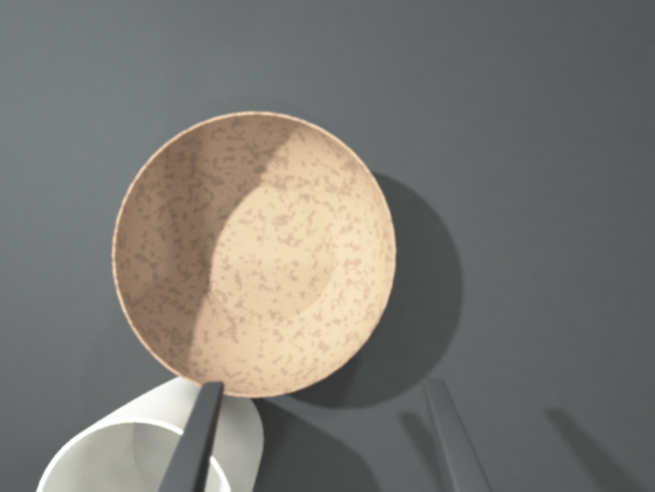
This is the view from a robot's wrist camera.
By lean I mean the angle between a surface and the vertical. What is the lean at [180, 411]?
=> 1 degree
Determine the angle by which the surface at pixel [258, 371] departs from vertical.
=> 31 degrees
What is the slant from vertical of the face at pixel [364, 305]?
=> 31 degrees
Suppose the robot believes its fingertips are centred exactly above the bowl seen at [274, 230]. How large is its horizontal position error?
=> 0.053m
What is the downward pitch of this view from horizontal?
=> 87 degrees
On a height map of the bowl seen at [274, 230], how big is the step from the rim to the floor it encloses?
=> 0.035m
